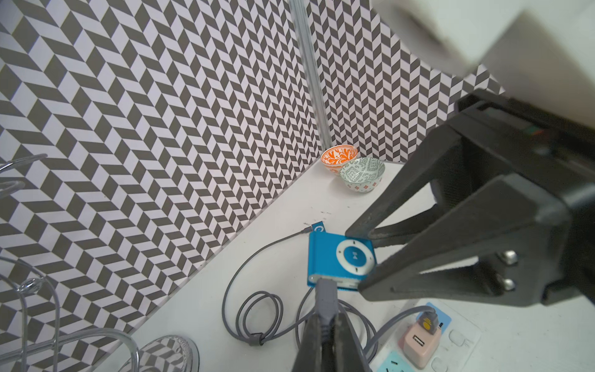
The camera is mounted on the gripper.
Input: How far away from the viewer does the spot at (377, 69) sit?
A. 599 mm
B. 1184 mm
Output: A. 599 mm
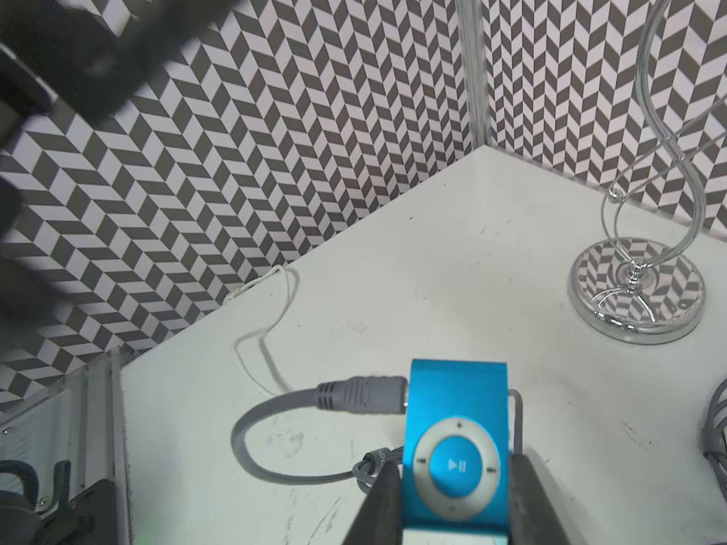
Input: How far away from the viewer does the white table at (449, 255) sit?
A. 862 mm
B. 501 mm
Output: B. 501 mm
